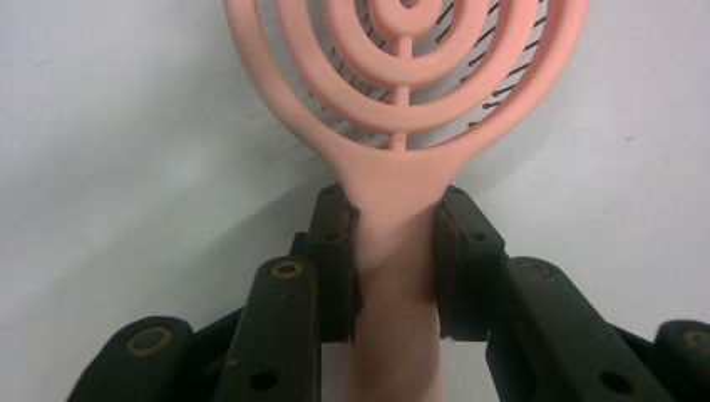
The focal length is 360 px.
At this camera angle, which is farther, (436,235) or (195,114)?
(195,114)

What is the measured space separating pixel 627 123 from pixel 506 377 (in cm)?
9.8

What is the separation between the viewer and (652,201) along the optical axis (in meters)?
0.117

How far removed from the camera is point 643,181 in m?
0.117

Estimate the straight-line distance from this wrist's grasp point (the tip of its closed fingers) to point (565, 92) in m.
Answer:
0.072

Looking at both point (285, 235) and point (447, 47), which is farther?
point (285, 235)

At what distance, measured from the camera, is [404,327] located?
0.269 ft

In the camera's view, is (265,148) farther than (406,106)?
Yes

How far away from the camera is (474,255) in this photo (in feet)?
0.225

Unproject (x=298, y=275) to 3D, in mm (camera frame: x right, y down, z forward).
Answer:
(-10, 13, 66)

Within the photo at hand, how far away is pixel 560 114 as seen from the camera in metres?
0.116

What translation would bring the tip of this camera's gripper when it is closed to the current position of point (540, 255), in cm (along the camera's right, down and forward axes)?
(4.9, 1.0, 0.2)

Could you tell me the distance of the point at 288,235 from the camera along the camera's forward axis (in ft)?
0.369

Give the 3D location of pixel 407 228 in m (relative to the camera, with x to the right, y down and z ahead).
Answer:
(0.011, 0.006, 0.079)

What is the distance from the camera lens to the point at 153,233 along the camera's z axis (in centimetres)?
11.1

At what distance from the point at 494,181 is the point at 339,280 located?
69 millimetres

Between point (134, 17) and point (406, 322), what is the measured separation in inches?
4.71

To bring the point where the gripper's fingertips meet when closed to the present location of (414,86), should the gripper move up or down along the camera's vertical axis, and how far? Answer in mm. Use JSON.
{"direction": "up", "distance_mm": 31}

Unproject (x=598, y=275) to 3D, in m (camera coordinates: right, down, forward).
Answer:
(0.078, 0.024, 0.116)

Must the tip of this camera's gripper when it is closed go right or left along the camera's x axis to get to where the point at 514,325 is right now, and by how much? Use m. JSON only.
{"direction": "right", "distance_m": 0.017}

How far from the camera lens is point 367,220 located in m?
0.078

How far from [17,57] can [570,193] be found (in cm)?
17.6

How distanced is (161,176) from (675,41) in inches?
6.70

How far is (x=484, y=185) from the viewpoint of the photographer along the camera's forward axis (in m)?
0.115

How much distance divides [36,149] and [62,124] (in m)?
0.011
